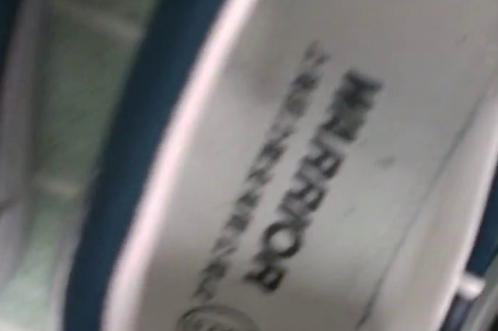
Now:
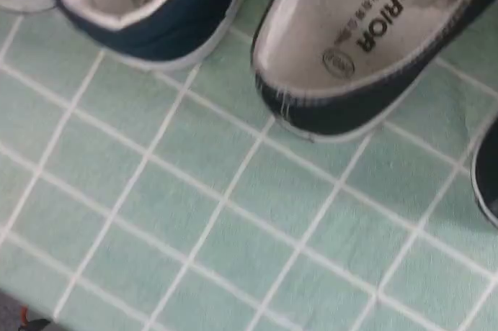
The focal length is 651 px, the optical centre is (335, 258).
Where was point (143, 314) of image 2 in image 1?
out of view
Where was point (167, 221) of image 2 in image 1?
out of view
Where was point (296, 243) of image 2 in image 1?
out of view
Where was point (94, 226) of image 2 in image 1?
out of view
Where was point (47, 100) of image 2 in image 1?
out of view
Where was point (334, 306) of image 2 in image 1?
out of view
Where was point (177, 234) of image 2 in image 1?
out of view
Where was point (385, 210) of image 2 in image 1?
out of view
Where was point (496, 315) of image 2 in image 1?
out of view
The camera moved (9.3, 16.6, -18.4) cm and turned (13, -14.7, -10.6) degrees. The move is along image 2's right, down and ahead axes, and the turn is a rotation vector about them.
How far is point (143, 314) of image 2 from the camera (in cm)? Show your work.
Match in image 1: out of view, so can't triangulate
Estimated depth ≈ 33.9 cm
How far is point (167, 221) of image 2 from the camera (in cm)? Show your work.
Match in image 1: out of view, so can't triangulate
Estimated depth ≈ 33.4 cm
